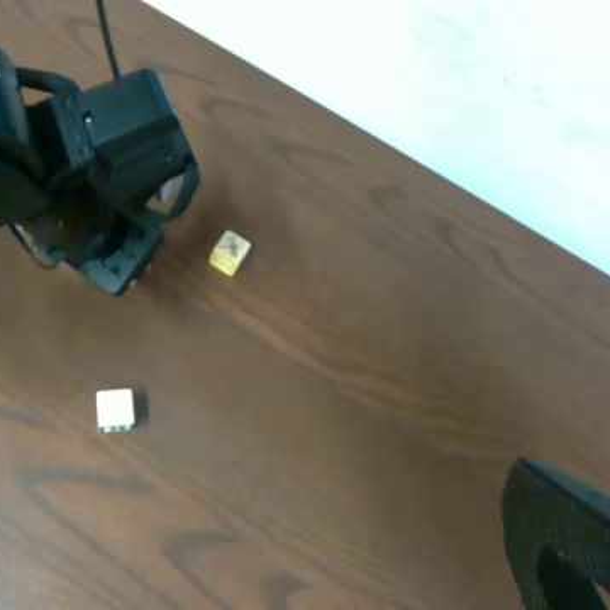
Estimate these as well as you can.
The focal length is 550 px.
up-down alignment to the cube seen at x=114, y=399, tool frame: 0.205 m down.
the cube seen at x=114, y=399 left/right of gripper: Left.
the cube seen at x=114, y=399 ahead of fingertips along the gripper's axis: 0.329 m.
